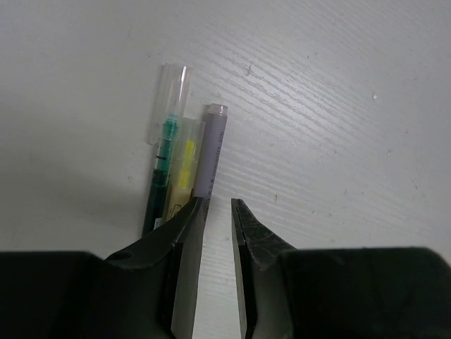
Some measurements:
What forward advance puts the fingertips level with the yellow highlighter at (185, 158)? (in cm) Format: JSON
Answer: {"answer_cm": 2.2}
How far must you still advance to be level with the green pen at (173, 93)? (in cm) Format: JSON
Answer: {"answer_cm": 4.2}
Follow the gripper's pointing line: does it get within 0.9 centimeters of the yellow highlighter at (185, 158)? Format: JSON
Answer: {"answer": false}
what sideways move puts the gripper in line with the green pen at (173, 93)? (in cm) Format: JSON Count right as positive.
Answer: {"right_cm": -2.3}
